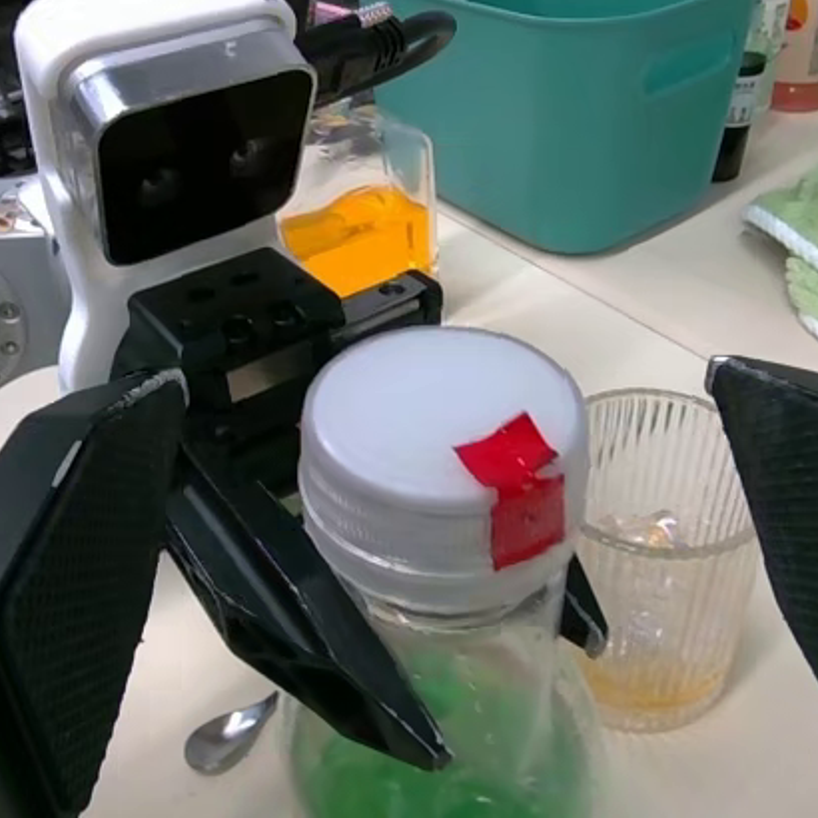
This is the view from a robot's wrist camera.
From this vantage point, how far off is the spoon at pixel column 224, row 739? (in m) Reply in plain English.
Looking through the camera, the spoon at pixel column 224, row 739 is about 0.263 m away.
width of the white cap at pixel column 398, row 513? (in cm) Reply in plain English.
From the image, the width of the white cap at pixel column 398, row 513 is estimated at 3.4 cm.
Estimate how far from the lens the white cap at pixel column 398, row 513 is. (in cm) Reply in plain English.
The estimated depth of the white cap at pixel column 398, row 513 from the camera is 8.8 cm.
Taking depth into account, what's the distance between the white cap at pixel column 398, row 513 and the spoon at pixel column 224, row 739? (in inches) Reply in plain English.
The segment joining the white cap at pixel column 398, row 513 and the spoon at pixel column 224, row 739 has a length of 8.5 in.
